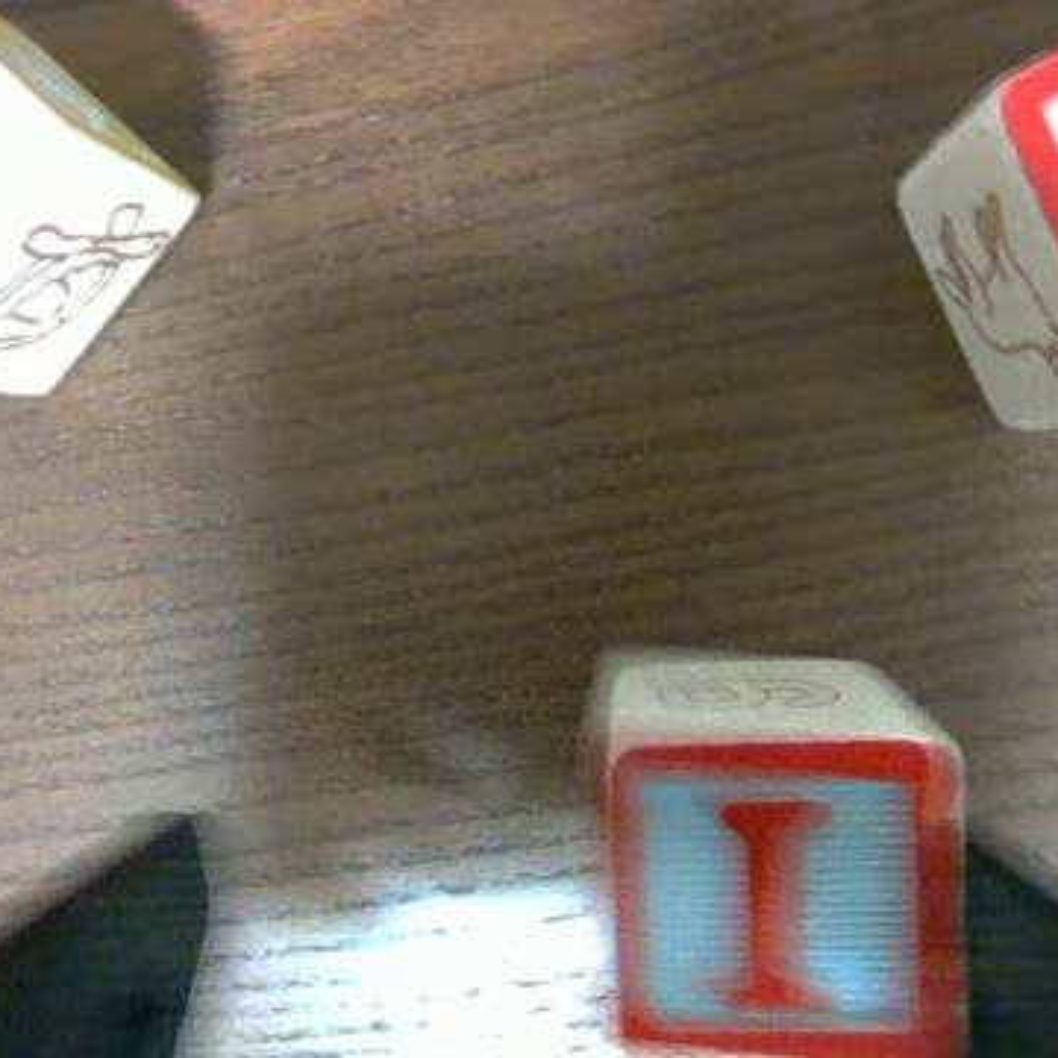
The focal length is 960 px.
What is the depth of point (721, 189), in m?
0.105
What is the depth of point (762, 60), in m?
0.104
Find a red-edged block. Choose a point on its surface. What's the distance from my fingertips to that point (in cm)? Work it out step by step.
Where the fingertips would meet: pixel (547, 867), depth ≈ 9.5 cm
Red-edged block: pixel (780, 768), depth ≈ 7.9 cm
Ahead = object depth - fingertip depth = 7.9 - 9.5 = -1.6 cm
Right of the fingertips ≈ 1.9 cm
Down from the fingertips ≈ -1.4 cm
Total distance = √(ahead² + right² + down²) = √((-1.6)² + 1.9² + (-1.4)²) = 2.9 cm
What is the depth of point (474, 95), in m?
0.106
